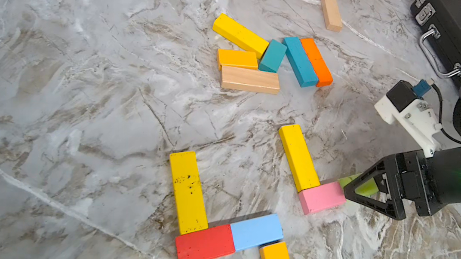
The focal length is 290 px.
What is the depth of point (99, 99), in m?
0.359
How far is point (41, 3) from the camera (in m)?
0.391
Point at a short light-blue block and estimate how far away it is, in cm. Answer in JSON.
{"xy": [257, 231], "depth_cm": 33.4}
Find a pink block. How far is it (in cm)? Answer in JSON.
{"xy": [323, 197], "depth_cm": 38.2}
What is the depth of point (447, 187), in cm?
30.8
